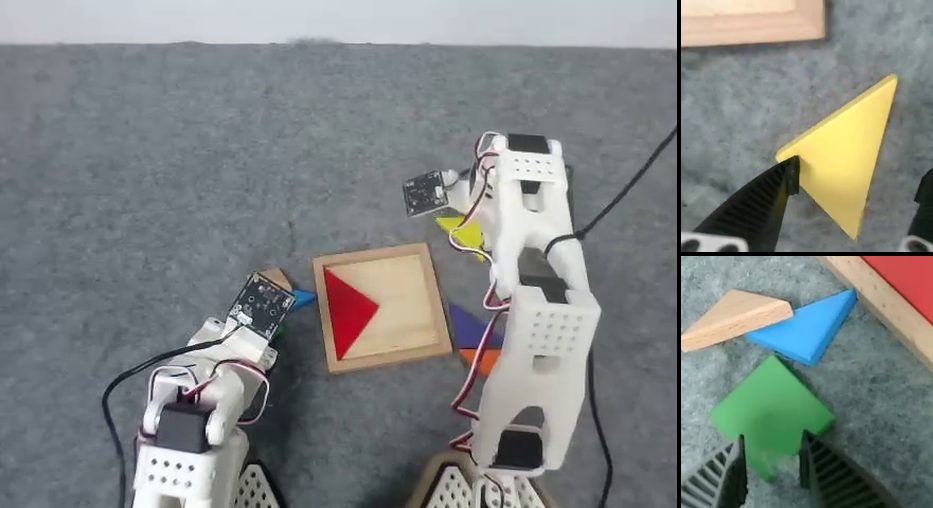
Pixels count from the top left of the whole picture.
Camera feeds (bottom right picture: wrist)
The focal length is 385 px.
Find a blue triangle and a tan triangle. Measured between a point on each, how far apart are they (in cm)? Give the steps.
Blue triangle: pixel (806, 327), depth ≈ 13.7 cm
Tan triangle: pixel (735, 319), depth ≈ 13.6 cm
Difference in the image plane ≈ 2.5 cm
Depth difference = 13.7 - 13.6 = 0.1 cm
Distance = sqrt(difference in the image plane^2 + depth difference^2) = sqrt(2.5^2 + 0.1^2) = 2.5 cm
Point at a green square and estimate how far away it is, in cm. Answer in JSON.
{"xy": [772, 409], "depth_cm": 13.4}
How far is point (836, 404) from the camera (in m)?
0.137
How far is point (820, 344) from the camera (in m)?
0.135
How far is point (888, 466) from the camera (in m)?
0.133
